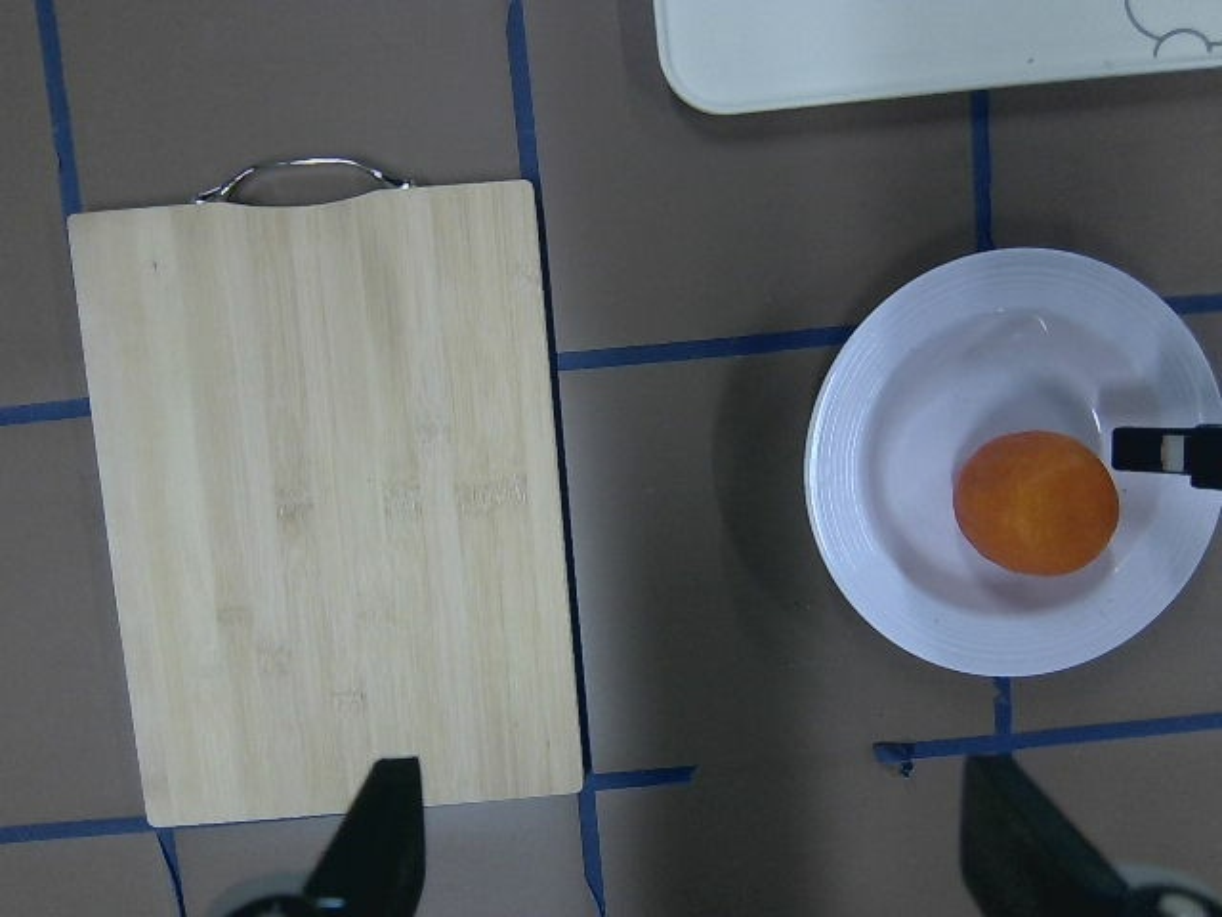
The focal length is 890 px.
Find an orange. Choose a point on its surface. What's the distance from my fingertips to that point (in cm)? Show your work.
Where the fingertips would meet: at (684, 779), depth ≈ 16.0 cm
Orange: at (1037, 501), depth ≈ 42.1 cm
Ahead = object depth − fingertip depth = 42.1 − 16.0 = 26.1 cm
Right of the fingertips ≈ 18.8 cm
Down from the fingertips ≈ -3.9 cm
Distance = √(ahead² + right² + down²) = √(26.1² + 18.8² + (-3.9)²) = 32.4 cm
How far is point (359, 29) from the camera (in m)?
0.458
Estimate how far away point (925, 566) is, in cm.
47.8
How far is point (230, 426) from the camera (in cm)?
46.8
